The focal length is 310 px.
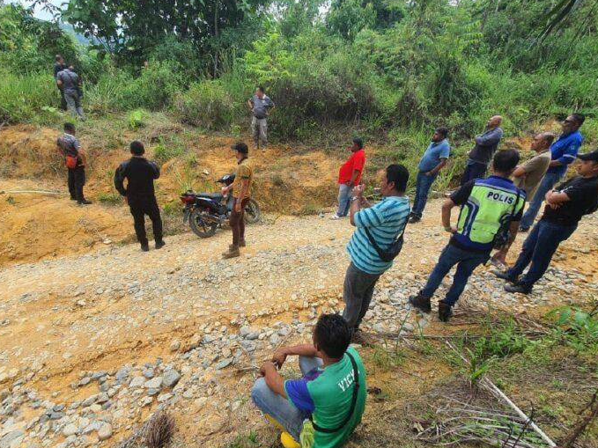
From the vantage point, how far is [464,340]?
114 inches

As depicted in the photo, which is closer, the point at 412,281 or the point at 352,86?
the point at 412,281

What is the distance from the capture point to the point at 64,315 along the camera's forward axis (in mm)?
3694

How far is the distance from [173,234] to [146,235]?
0.52 metres

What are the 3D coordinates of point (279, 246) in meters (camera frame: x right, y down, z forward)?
(-0.34, 0.38, 5.30)

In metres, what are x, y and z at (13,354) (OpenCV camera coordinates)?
(-3.04, 1.39, 3.13)

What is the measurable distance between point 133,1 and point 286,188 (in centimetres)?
882

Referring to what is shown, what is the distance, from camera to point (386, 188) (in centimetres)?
260

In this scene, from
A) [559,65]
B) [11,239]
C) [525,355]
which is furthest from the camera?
[559,65]

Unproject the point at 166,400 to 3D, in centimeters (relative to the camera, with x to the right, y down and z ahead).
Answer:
(-118, 156, 264)

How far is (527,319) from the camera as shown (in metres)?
3.15

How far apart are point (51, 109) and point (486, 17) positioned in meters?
15.1

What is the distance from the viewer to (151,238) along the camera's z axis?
246 inches

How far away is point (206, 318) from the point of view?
356 cm

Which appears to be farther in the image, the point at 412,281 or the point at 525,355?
the point at 412,281

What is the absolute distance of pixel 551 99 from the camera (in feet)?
32.1

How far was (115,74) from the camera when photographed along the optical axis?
1063 centimetres

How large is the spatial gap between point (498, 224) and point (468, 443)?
189cm

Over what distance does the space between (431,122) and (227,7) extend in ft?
27.5

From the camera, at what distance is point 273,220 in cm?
700

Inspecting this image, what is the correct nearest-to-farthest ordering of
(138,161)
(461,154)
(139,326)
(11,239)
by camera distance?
1. (139,326)
2. (138,161)
3. (11,239)
4. (461,154)

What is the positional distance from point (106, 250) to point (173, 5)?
9.74 meters

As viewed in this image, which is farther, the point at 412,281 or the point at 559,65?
the point at 559,65
